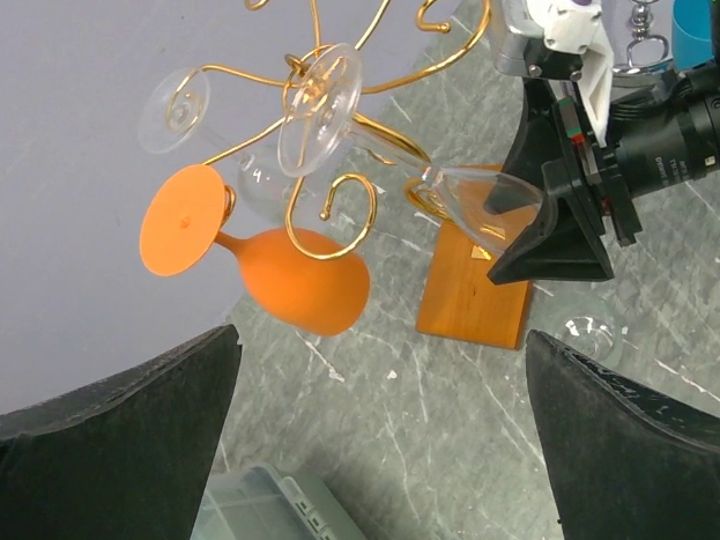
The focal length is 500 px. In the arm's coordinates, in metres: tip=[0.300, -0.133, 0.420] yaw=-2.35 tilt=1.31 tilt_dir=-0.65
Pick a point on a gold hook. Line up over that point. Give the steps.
Gold hook: at (331, 257)
Going straight down, the gripper lands at: (566, 442)
Error right in the picture ~ -0.119 m
Error up in the picture ~ 0.112 m
Picture right, in the arm's axes = (cos(yaw), sin(yaw)) = (cos(-2.35), sin(-2.35)) = (-0.703, -0.711)
Picture up, in the arm's axes = (-sin(yaw), cos(yaw)) = (0.711, -0.703)
Move = error right * picture right + error up * picture up = -0.119 * (-0.703, -0.711) + 0.112 * (0.711, -0.703) = (0.163, 0.006) m
Goal = tip + move = (0.300, -0.133) + (0.163, 0.006) = (0.463, -0.127) m
Distance to move = sqrt(0.163**2 + 0.006**2) = 0.163 m
Already lined up (within 0.02 m)? 0.163 >= 0.02, so no
